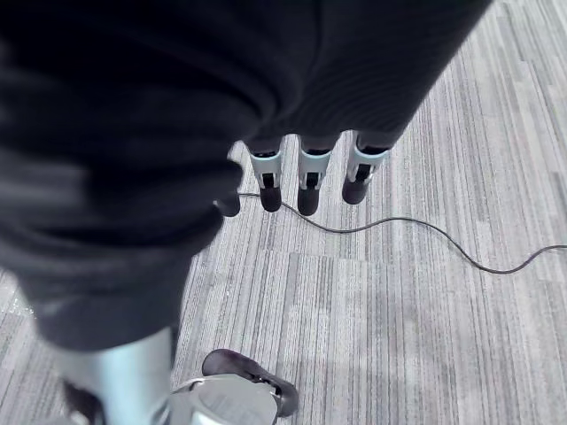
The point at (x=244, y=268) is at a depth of twenty-six inches.
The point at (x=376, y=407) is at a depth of twenty-two inches.
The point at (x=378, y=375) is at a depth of twenty-three inches.
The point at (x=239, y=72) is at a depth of two inches.
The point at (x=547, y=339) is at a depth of twenty-three inches.
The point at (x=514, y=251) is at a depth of twenty-seven inches.
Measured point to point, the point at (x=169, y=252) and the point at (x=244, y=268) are twenty-four inches apart.
